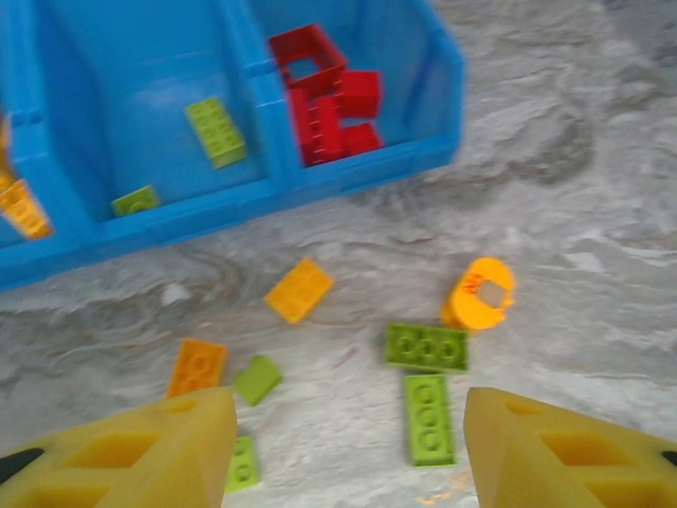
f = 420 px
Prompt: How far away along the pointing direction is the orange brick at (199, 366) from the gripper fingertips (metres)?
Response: Close to 0.163 metres.

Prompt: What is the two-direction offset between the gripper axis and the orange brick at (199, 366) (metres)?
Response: The sideways and vertical offset from the gripper's axis to the orange brick at (199, 366) is 0.107 metres left and 0.129 metres down.

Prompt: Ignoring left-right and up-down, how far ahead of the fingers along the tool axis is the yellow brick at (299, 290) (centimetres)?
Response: About 21.4 centimetres, forward only.

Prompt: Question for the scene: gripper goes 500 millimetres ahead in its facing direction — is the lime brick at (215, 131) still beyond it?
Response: no

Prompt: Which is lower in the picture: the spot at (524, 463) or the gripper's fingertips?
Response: In the picture, the spot at (524, 463) appears lower than the gripper's fingertips.

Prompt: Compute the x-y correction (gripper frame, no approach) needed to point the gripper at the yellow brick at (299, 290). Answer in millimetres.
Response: Move the gripper 38 millimetres left and 95 millimetres down.

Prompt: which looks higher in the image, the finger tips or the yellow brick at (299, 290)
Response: In the image, the yellow brick at (299, 290) appears higher than the finger tips.

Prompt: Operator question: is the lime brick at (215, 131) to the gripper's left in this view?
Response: yes

